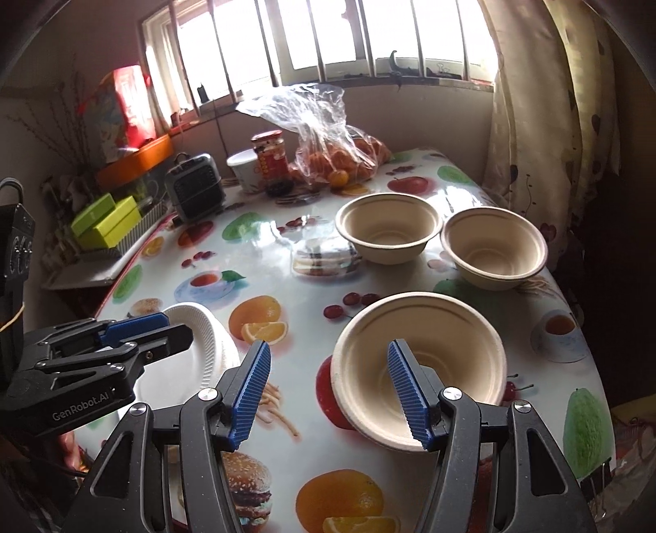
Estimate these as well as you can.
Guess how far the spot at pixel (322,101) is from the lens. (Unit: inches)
19.3 inches.
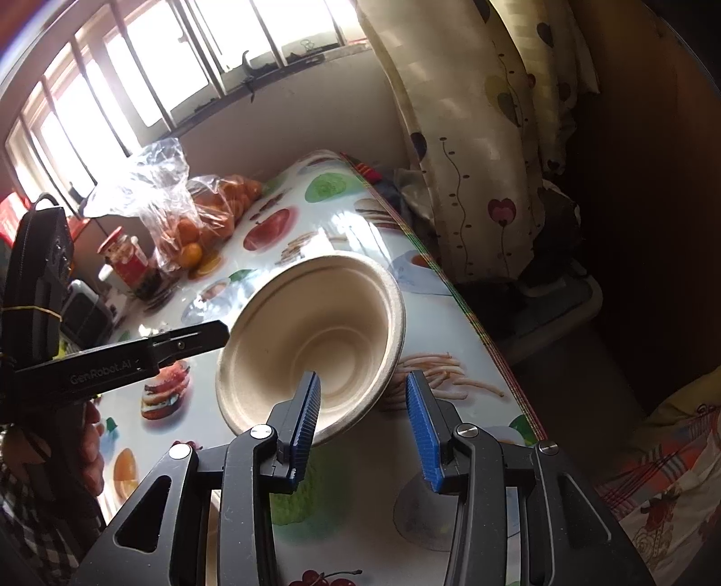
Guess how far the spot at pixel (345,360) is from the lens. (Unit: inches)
7.5 inches.
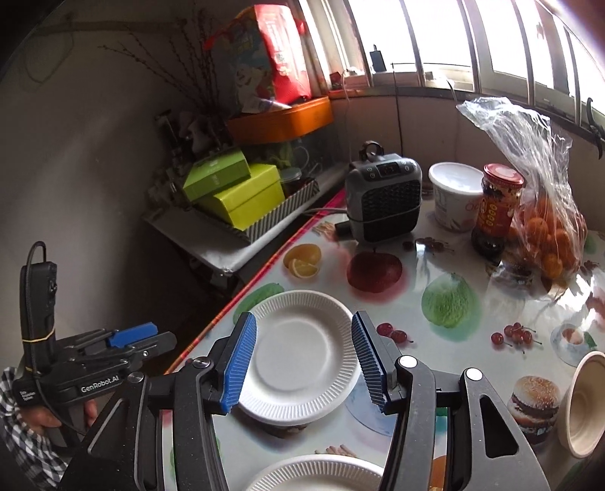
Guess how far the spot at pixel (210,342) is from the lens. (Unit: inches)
12.4 inches.
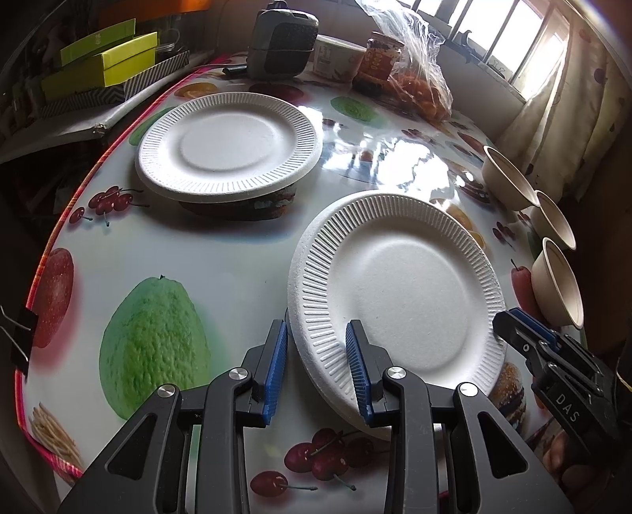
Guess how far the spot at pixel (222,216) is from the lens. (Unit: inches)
6.4 inches.
